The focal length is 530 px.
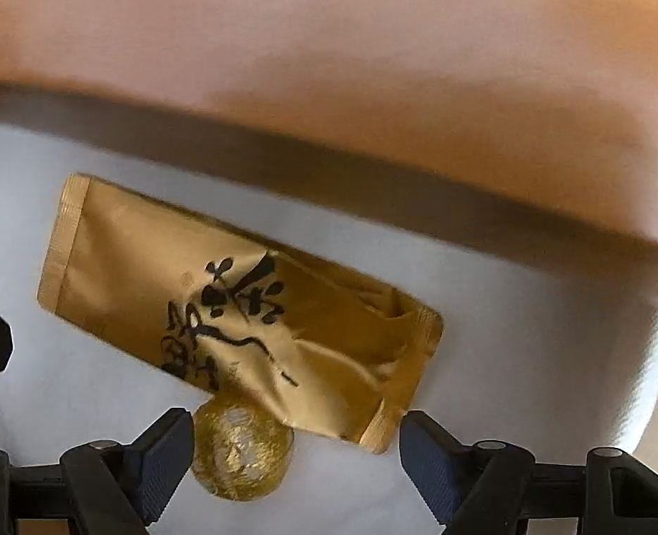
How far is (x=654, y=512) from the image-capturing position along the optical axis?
70mm

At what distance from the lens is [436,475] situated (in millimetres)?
111

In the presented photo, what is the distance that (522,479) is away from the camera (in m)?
0.083

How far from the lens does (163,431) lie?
0.366 feet

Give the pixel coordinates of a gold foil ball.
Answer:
(243, 456)

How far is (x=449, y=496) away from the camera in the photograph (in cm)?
10.2

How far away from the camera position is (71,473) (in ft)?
0.268

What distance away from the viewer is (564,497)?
0.084 m

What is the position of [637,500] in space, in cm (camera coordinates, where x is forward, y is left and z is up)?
(7.4, -5.4, -3.9)

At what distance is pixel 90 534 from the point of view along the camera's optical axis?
6.2 centimetres

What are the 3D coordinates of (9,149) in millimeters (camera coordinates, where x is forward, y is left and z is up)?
(182, 128, 50)
